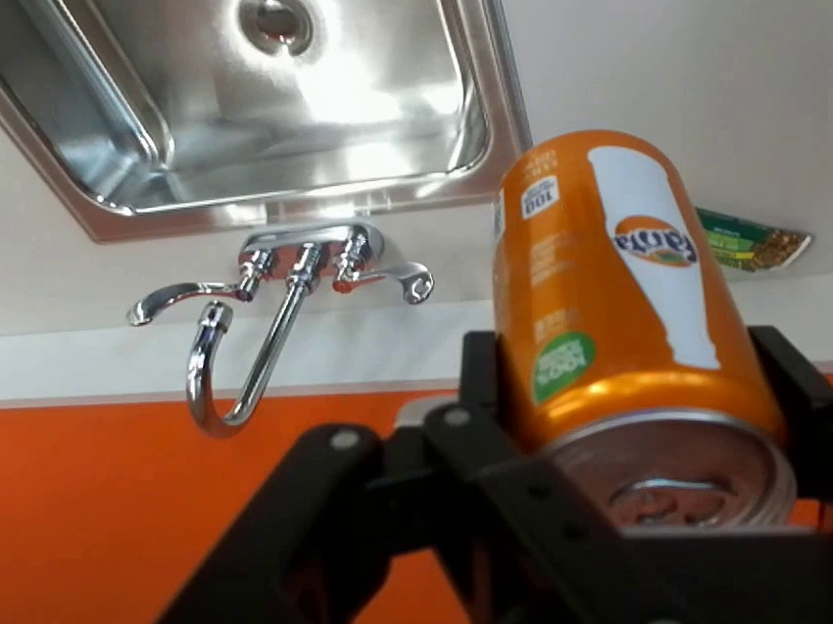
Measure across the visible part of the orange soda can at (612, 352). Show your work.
Actual size ≈ 5.2 cm
Endpoints: (507, 397), (733, 302)
Apparent size = √((733 − 507)² + (397 − 302)²) = 245 px
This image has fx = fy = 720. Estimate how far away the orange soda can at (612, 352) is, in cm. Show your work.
Depth = focal length × actual size / apparent size = 720 × 5.2 / 245 = 15.3 cm
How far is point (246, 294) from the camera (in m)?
0.682
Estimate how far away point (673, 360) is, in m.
0.130
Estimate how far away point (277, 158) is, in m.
0.726
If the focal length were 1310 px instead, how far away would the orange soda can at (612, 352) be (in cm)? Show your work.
Depth = focal length × actual size / apparent size = 1310 × 5.2 / 245 = 27.8 cm
